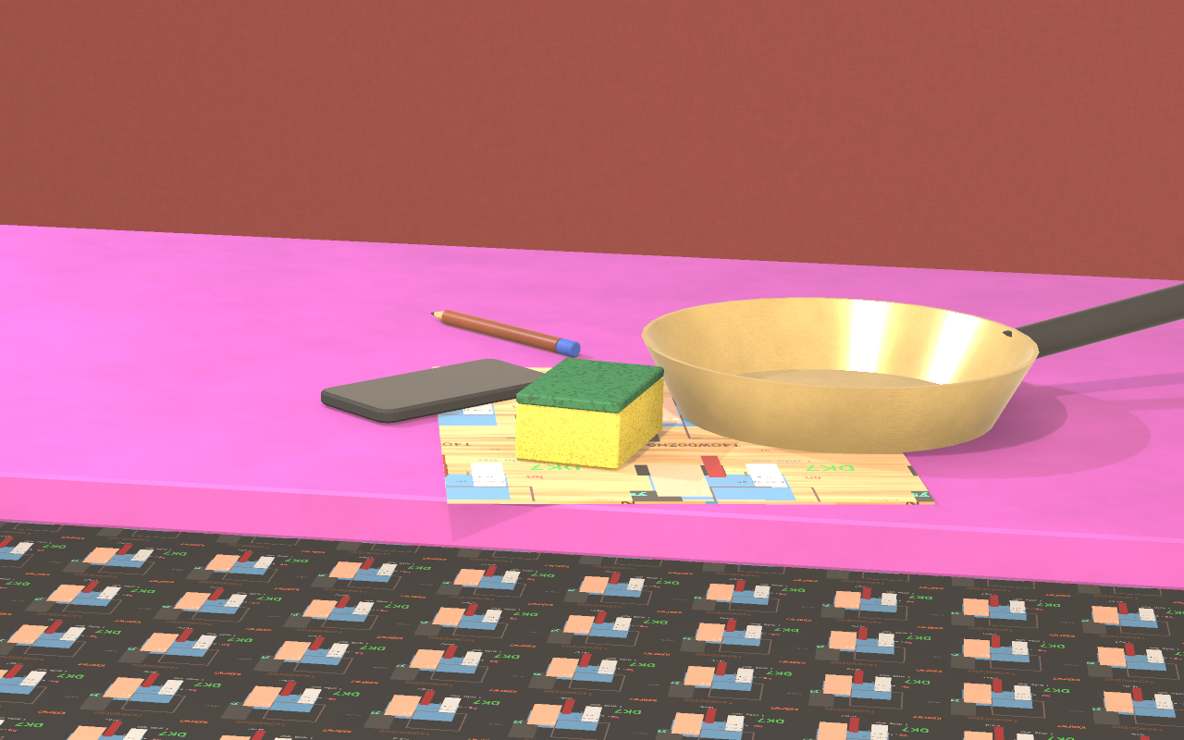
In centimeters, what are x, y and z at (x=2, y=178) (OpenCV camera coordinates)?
(-99.9, -32.4, 516.1)

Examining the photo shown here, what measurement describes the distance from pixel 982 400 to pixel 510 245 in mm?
3068

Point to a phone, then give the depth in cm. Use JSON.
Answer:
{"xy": [431, 390], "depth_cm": 184.8}

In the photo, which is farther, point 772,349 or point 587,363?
point 772,349

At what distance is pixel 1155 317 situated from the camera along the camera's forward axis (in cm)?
190.6

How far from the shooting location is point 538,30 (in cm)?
471.3

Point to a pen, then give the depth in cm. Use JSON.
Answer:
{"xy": [509, 333], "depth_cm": 201.6}

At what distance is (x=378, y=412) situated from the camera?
1801mm

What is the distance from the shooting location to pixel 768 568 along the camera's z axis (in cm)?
443.6

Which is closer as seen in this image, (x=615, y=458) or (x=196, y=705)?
(x=615, y=458)

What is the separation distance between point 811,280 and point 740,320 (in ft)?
0.999

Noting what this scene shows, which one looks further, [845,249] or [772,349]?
[845,249]

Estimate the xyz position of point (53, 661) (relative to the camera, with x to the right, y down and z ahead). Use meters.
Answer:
(-0.702, 0.380, 3.966)

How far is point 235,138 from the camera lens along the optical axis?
496.5 centimetres

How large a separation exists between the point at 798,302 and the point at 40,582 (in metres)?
2.528

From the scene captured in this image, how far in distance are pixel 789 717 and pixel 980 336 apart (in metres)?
1.980

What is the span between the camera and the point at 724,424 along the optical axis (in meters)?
1.783

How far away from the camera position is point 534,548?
165.8cm

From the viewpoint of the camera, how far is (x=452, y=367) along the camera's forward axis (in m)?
1.906
